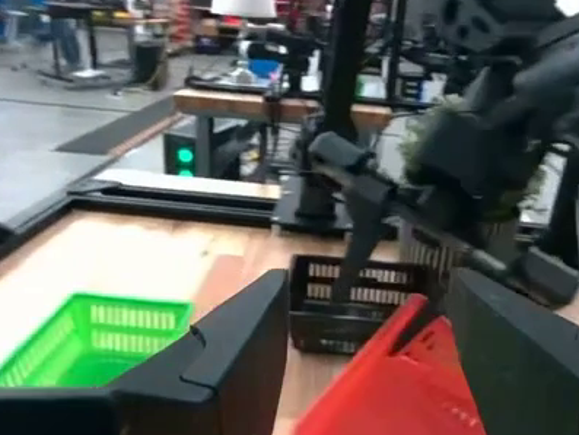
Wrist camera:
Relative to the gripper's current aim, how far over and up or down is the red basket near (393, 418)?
right by 3.8cm, down by 23.4cm
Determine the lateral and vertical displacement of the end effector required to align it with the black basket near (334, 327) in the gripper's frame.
left by 0.9cm, down by 19.4cm
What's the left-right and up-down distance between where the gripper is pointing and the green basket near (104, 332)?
left by 21.7cm, down by 19.2cm
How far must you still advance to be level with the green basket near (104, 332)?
26.2cm
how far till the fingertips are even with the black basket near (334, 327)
27.5cm
